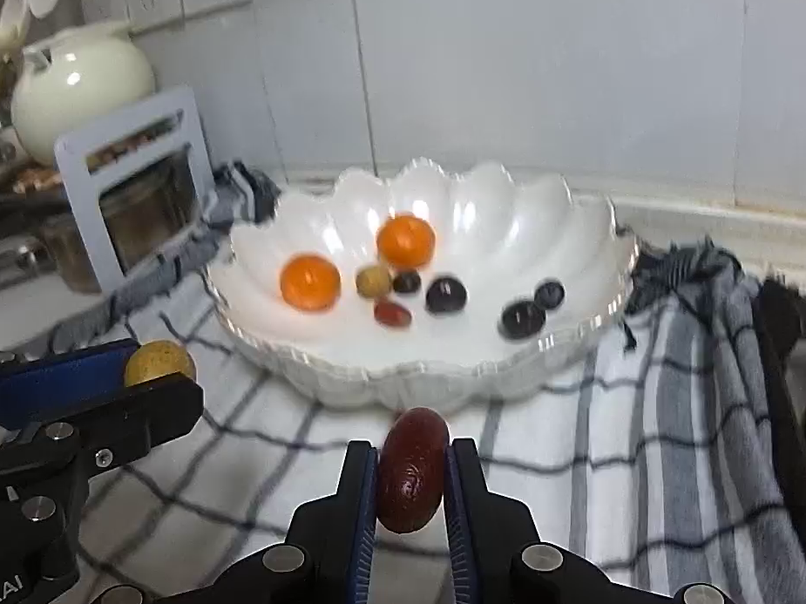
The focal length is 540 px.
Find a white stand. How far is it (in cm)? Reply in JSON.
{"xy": [85, 198], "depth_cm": 38.3}
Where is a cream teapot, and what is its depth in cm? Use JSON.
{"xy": [80, 95], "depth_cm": 39.7}
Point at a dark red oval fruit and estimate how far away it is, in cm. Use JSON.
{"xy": [413, 483], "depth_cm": 11.6}
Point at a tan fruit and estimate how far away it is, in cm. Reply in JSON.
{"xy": [156, 361], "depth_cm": 14.1}
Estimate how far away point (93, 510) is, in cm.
25.3
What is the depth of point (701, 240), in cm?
42.1
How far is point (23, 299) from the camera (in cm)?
49.9
